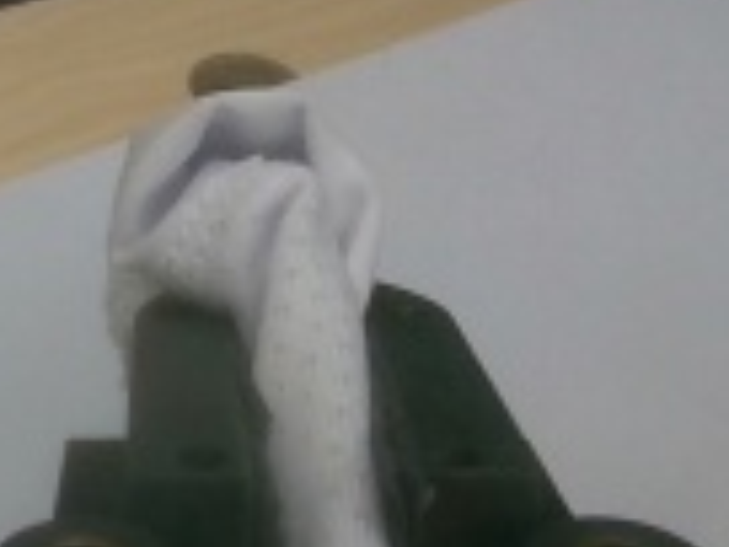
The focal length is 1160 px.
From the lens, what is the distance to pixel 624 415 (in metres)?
0.364

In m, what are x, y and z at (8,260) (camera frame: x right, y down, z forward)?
(-0.104, -0.004, 0.328)

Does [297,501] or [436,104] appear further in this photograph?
[436,104]

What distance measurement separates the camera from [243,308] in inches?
4.45

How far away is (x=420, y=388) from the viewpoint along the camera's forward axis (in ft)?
0.308

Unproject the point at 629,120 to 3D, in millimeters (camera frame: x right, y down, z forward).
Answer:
(100, -59, 477)

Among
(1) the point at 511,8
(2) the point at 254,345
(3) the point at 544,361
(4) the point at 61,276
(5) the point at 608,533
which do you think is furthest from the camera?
(1) the point at 511,8

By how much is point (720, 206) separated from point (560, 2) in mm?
126

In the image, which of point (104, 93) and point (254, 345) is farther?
point (104, 93)

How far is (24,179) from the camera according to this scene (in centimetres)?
35.2

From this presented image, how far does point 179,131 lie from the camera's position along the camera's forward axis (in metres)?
0.135

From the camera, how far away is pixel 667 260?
42.3 centimetres

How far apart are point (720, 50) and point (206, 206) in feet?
1.494

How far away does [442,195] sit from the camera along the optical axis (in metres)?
0.410

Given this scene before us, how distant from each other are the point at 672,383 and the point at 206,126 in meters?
0.275

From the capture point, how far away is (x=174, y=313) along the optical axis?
115 mm

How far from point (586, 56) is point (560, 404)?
0.195 meters
